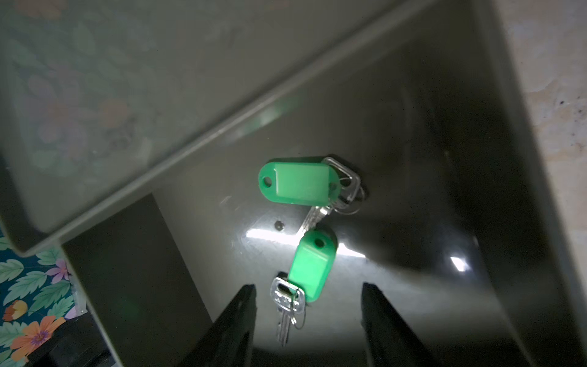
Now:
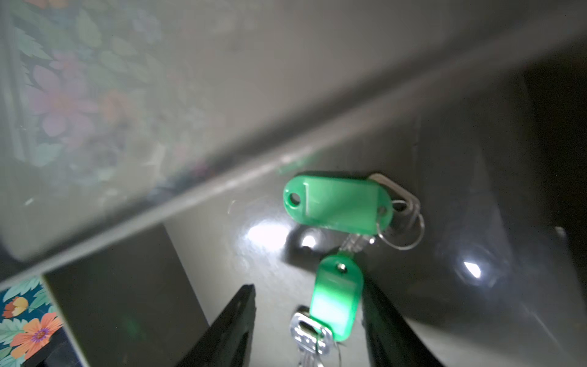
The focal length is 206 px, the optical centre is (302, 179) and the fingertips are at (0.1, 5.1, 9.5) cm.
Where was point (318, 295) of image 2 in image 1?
[297, 264]
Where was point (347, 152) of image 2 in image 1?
[307, 141]
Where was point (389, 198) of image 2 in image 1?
[337, 176]
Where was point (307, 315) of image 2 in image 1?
[285, 279]
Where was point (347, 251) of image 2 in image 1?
[309, 222]
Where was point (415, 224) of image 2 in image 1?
[358, 195]
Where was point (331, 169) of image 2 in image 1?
[295, 156]
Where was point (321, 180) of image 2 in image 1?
[287, 165]
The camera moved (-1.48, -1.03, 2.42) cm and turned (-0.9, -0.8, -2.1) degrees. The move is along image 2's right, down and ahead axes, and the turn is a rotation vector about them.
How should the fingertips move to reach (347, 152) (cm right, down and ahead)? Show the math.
In image 1: (307, 141)
Lens distortion: small
With the camera's turn undone = (307, 141) rotated by (0.9, 0.8, 2.1) degrees = (311, 138)
Parallax in x = 311 - 347 = -36 px
Pixels from centre = 311 - 302 = 9 px
Depth = (focal length × move right - pixels from centre × move ahead) / parallax = (206 × (-1.48) - 9 × 2.42) / (-36) = (-304.88 - 21.78) / (-36) = -326.66 / (-36) = 9.1 cm
Right of the camera = (x - centre x) × depth / focal length = (347 - 302) × 9.1 / 206 = 2.0 cm
Down from the camera = (y - centre y) × depth / focal length = (152 - 179) × 9.1 / 206 = -1.2 cm
From the fingertips = (right, down, depth) - fingertips = (2.0, -1.2, 9.1) - (0.1, 5.1, 9.5) = (1.9, -6.3, -0.4) cm
Between the fingers? no
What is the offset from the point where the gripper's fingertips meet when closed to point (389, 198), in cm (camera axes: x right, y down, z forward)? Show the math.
In image 1: (337, 176)
Lens distortion: small
With the camera's turn undone = (337, 176) rotated by (0.9, 0.8, 2.1) degrees = (340, 174)
Parallax in x = 340 - 389 = -49 px
Pixels from centre = 340 - 302 = 38 px
Depth = (focal length × move right - pixels from centre × move ahead) / parallax = (206 × (-1.48) - 38 × 2.42) / (-49) = (-304.88 - 91.96) / (-49) = -396.84 / (-49) = 8.1 cm
Right of the camera = (x - centre x) × depth / focal length = (389 - 302) × 8.1 / 206 = 3.4 cm
Down from the camera = (y - centre y) × depth / focal length = (198 - 179) × 8.1 / 206 = 0.7 cm
From the fingertips = (right, down, depth) - fingertips = (3.4, 0.7, 8.1) - (0.1, 5.1, 9.5) = (3.3, -4.4, -1.4) cm
Between the fingers? no
